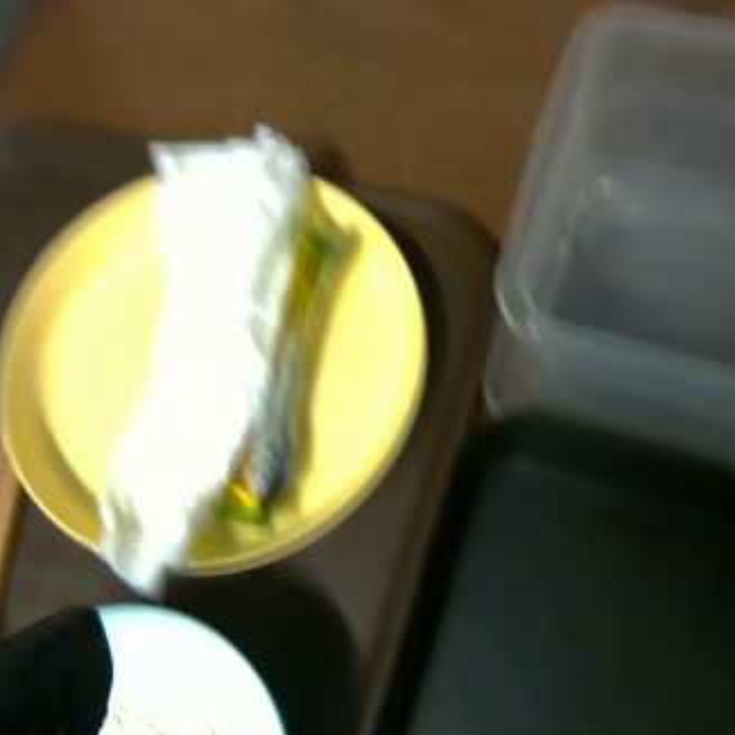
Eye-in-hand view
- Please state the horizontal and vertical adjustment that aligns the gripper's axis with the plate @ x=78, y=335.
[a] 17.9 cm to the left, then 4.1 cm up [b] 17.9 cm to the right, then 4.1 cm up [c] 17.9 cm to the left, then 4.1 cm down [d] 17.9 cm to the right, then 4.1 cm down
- c
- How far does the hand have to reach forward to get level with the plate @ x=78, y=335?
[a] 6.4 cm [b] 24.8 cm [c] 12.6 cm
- b
